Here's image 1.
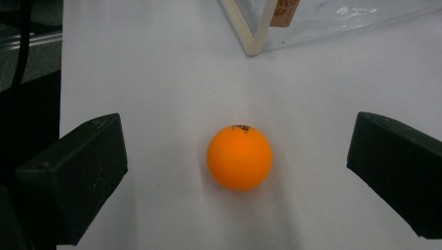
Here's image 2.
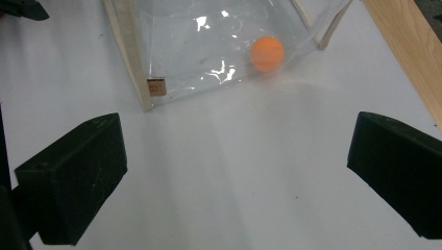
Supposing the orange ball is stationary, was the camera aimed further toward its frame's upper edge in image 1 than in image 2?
Yes
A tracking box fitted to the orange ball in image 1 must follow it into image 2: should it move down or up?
Up
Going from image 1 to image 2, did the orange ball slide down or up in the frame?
Up
